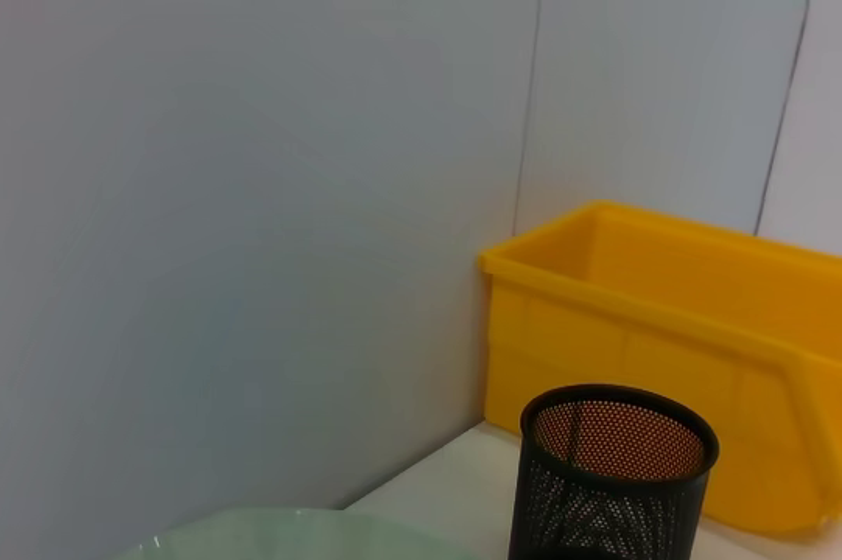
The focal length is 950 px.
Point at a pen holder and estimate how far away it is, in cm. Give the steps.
Pixel: (609, 521)
Opposite edges: (514, 503), (692, 549)
Size in pixels = √((692 − 514)² + (549 − 503)²) = 184 px
True size ≈ 7.8 cm
Depth = focal length × true size / size in pixels = 950 × 7.8 / 184 = 40.3 cm
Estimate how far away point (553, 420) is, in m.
0.454
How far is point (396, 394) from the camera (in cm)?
54.3
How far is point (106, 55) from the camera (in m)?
0.333
